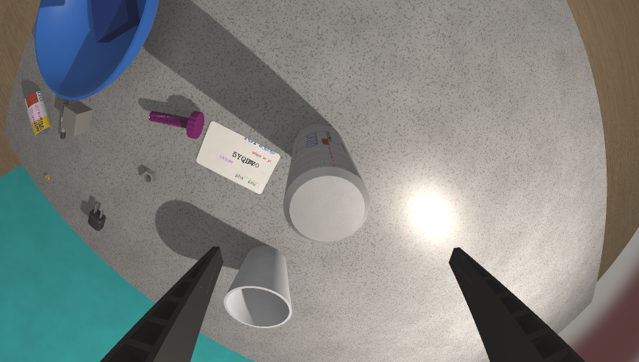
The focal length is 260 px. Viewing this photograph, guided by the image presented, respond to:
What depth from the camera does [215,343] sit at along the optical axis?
560 mm

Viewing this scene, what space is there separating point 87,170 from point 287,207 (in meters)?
0.34

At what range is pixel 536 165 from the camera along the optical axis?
29.5 centimetres

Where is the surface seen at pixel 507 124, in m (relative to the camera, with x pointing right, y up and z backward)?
(0.244, 0.073, -0.270)

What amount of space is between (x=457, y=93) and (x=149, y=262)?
0.49 metres

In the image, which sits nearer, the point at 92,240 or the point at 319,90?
the point at 319,90

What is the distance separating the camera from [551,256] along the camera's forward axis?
38.3cm

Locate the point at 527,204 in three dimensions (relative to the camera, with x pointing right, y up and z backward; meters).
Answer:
(0.333, -0.037, -0.321)

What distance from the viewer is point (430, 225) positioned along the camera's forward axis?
32.4 centimetres

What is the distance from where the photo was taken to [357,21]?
22.3 cm

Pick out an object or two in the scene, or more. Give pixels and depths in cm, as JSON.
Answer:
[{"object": "bolt", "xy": [176, 121], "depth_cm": 23.6}, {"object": "box", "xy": [113, 18], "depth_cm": 17.3}, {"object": "can", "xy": [324, 187], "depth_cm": 14.6}, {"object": "card", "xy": [236, 157], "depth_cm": 27.5}, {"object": "bowl", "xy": [80, 47], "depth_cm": 19.1}, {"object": "nut", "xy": [146, 177], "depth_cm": 27.6}]

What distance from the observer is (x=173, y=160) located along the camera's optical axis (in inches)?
10.73

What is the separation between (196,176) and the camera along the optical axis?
28.2 cm

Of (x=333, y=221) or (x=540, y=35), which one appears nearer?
(x=333, y=221)

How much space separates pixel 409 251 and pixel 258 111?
0.878 ft

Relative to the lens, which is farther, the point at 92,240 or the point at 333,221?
the point at 92,240

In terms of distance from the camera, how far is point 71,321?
0.950 ft

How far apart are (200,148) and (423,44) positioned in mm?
269
